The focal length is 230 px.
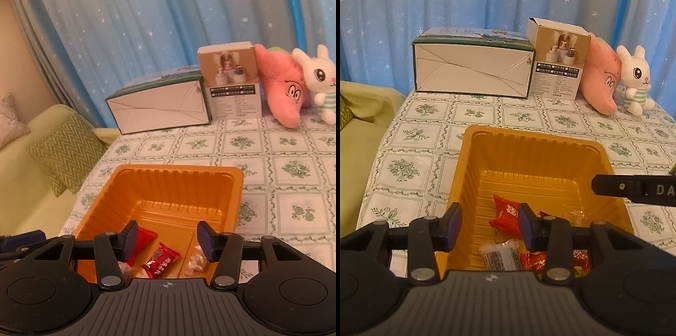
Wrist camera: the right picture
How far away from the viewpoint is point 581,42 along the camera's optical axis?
0.469m

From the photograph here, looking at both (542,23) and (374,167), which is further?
(542,23)

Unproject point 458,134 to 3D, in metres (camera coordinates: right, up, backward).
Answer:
(-0.090, 0.061, -0.413)

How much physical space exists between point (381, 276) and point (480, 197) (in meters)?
0.274

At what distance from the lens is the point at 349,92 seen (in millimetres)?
846

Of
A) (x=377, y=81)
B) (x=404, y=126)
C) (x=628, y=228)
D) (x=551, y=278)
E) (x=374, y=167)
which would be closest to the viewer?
(x=551, y=278)

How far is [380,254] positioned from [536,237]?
6.4 centimetres

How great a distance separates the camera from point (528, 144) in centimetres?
34.1

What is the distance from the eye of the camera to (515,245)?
263mm

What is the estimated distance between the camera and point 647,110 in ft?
1.937

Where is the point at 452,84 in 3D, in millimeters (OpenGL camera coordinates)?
(-127, 194, -502)

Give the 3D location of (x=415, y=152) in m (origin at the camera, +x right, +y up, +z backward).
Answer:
(-0.154, 0.024, -0.364)

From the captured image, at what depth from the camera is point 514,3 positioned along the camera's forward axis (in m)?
0.673

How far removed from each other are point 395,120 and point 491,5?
60.5cm

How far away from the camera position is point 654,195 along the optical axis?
13.7 centimetres

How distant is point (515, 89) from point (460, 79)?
0.428ft

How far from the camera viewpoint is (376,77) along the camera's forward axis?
0.945 m

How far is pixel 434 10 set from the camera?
2.258 feet

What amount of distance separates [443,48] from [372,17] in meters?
0.677

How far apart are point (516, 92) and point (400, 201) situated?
369 millimetres

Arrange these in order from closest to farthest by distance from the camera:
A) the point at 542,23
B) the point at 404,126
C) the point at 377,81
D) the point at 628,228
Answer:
the point at 628,228
the point at 404,126
the point at 542,23
the point at 377,81

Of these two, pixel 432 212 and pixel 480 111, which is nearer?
pixel 432 212

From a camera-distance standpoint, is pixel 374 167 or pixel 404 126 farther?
pixel 404 126
